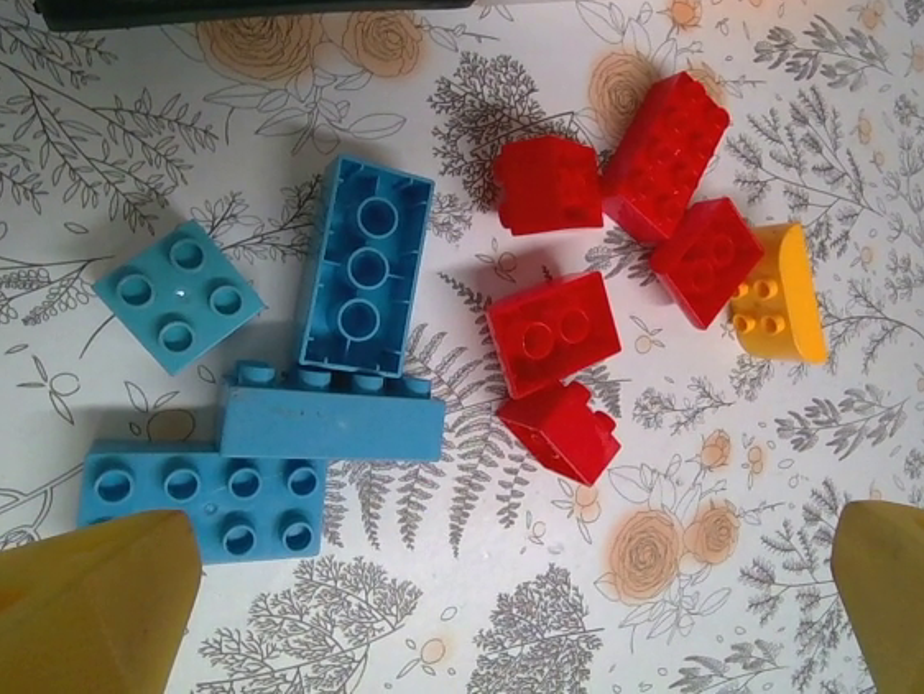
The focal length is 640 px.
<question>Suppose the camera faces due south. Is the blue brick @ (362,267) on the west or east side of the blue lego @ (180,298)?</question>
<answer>west</answer>
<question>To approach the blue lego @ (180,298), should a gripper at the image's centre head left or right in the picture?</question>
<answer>left</answer>
